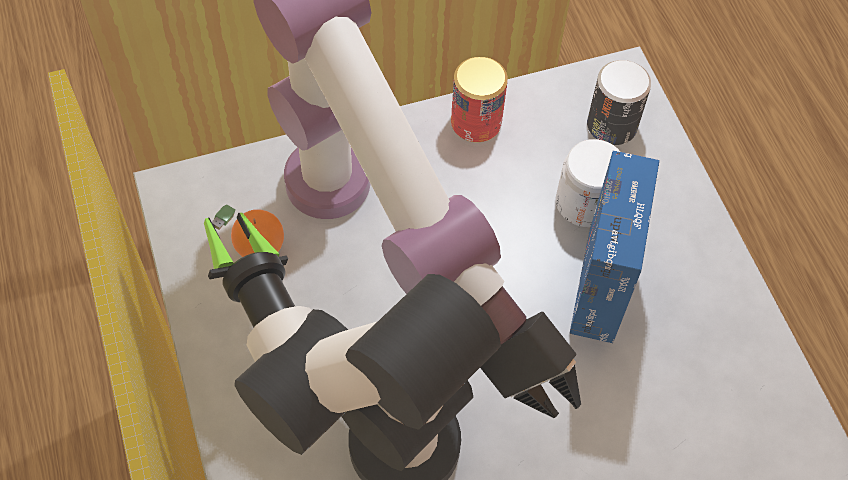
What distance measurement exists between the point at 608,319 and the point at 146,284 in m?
0.763

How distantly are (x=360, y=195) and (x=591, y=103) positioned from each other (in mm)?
357

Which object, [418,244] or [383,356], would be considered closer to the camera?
[383,356]

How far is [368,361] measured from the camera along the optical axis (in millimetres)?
1082

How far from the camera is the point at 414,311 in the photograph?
109.8cm

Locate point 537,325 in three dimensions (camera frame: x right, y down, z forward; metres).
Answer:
(0.123, 0.093, 1.238)

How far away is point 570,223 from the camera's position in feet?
5.185

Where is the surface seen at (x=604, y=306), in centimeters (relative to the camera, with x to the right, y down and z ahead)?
(22.3, 8.2, 141.0)

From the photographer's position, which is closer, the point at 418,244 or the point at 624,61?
the point at 418,244

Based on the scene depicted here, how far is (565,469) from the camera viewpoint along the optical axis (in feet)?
4.606

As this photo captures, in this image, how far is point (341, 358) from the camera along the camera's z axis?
1138 mm

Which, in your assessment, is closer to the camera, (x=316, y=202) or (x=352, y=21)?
(x=352, y=21)

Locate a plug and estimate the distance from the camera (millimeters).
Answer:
(223, 216), 1317 millimeters

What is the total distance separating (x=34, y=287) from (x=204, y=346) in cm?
97.0

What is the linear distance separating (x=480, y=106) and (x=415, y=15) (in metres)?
0.409

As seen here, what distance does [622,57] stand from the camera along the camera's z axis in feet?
5.671

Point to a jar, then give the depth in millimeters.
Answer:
(583, 180), 1495 millimeters

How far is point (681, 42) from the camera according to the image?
2.658 metres

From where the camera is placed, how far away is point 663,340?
58.82 inches
